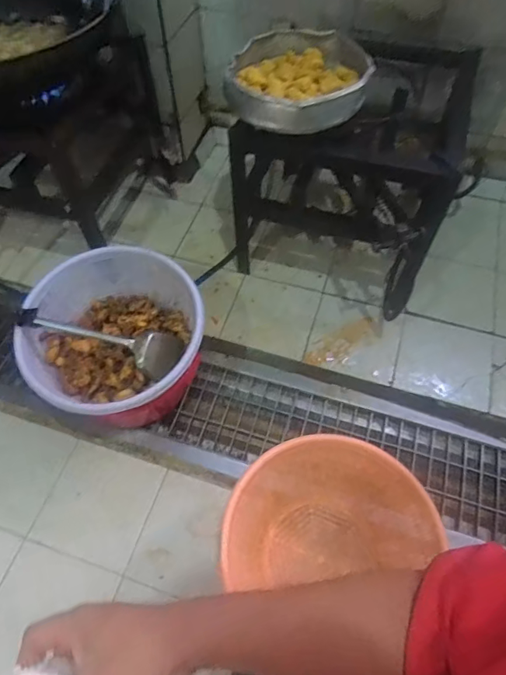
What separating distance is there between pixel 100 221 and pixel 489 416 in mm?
1622

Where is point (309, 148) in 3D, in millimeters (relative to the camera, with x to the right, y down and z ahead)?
(202, -672, 1621)

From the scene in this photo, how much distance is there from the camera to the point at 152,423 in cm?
153.0

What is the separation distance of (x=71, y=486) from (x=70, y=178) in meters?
1.122

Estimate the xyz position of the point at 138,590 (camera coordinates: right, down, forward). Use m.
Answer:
(-0.305, 0.672, 1.222)

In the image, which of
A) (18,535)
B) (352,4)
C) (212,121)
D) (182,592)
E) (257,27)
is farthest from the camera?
(212,121)

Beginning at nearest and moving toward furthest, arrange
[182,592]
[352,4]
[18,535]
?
1. [182,592]
2. [18,535]
3. [352,4]

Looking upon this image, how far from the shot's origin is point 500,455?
1.447m

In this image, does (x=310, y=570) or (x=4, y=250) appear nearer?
(x=310, y=570)

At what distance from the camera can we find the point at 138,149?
1.832m

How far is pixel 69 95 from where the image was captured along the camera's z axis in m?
1.573

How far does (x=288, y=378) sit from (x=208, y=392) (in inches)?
11.15

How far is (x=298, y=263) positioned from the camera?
6.143ft

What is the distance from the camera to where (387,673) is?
1.047 feet

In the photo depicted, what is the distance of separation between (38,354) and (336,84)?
114.7 centimetres

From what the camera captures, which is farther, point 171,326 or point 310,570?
point 171,326

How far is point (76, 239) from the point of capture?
6.112ft

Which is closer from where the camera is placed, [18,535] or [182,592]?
[182,592]

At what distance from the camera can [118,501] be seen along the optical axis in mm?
1368

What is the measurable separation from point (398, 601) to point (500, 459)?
4.267 ft

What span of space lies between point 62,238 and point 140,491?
1.082 metres

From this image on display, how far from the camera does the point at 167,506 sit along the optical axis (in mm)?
1347

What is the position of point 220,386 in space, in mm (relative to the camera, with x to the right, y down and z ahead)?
(-111, 168, 1582)
